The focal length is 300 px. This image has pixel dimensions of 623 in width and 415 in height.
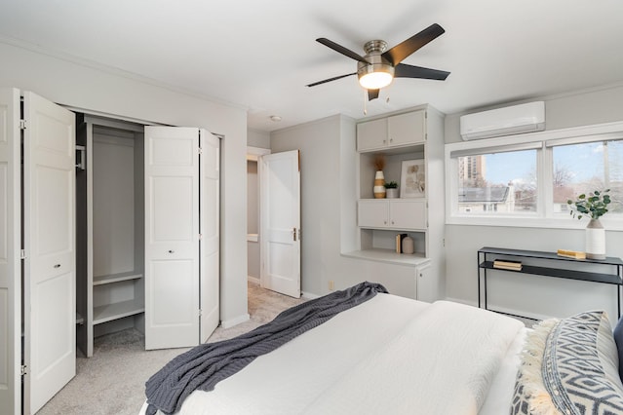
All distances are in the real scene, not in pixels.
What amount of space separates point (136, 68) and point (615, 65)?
4011mm

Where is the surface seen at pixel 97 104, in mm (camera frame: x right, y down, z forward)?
(-1738, -838, 2454)

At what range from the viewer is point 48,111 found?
206cm

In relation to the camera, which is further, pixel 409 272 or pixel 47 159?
pixel 409 272

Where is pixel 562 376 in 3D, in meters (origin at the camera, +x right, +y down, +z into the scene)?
(0.78, 0.52, 0.93)

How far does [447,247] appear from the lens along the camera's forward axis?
3908 millimetres

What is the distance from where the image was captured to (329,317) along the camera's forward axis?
193cm

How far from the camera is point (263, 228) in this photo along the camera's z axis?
466 centimetres

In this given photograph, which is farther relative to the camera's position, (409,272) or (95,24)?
(409,272)

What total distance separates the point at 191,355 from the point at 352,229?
289 centimetres

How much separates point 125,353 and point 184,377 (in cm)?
201

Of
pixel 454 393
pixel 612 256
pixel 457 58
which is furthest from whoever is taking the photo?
pixel 612 256

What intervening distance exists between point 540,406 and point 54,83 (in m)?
3.29

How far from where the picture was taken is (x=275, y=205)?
4.50 metres

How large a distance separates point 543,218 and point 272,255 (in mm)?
3450

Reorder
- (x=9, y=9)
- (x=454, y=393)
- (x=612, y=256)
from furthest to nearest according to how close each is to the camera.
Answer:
(x=612, y=256) > (x=9, y=9) > (x=454, y=393)

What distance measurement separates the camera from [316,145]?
162 inches

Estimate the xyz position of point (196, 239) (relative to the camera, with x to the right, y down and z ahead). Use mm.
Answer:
(-1091, 300, 2855)

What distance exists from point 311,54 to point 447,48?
100 centimetres

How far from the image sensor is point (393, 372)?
48.7 inches

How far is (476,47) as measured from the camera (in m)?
2.19

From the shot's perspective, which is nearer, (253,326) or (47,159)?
(47,159)

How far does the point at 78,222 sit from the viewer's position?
9.16 feet
